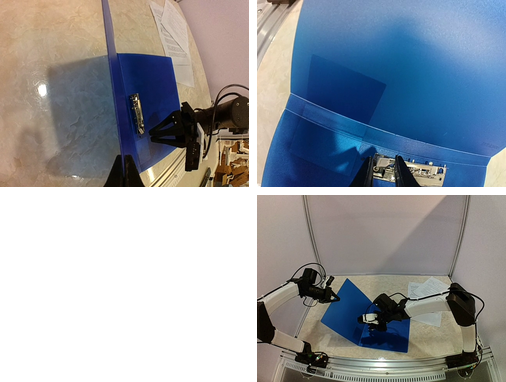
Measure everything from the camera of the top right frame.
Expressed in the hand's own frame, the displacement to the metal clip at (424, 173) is 2 inches to the right, 2 inches down and 1 inch forward.
